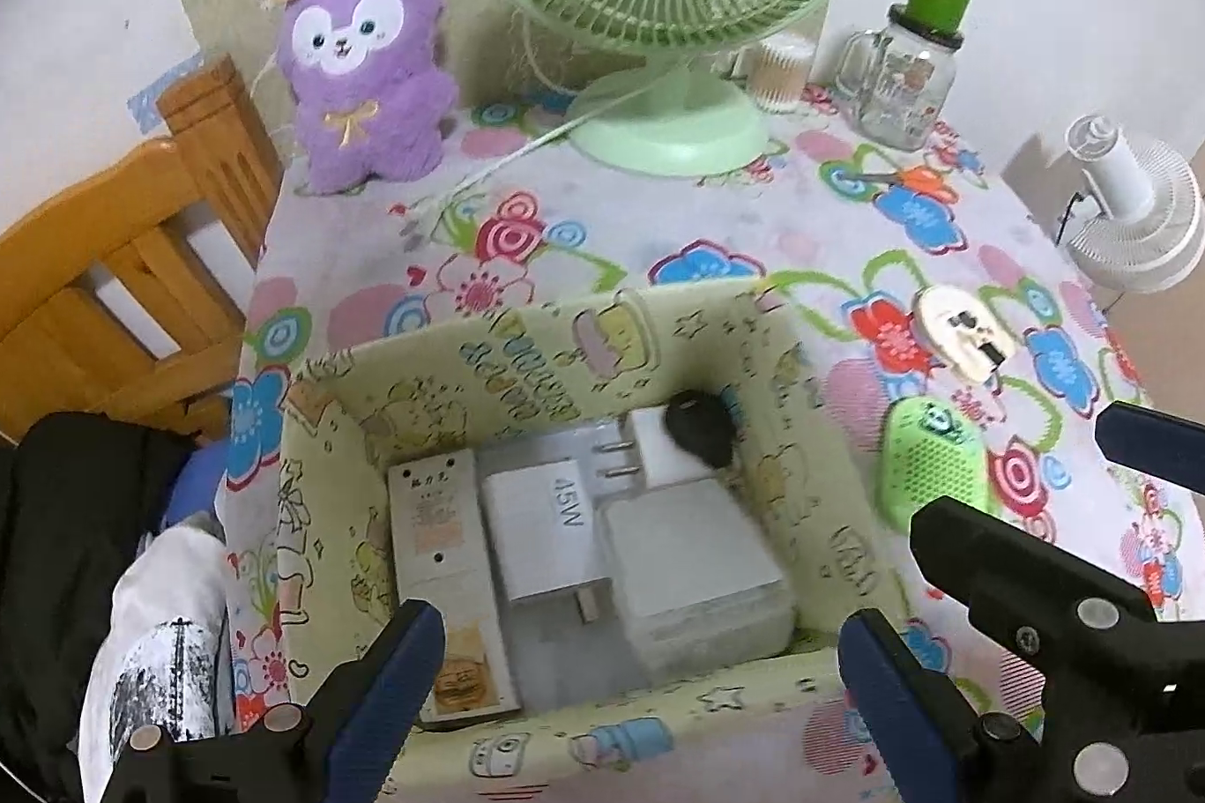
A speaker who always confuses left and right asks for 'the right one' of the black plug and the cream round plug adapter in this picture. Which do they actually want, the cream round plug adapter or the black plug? The black plug.
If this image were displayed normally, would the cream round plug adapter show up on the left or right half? Right.
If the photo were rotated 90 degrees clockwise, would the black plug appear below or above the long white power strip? Below.
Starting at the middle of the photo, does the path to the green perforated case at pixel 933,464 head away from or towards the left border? Away from.
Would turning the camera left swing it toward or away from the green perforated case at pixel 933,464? Away from.
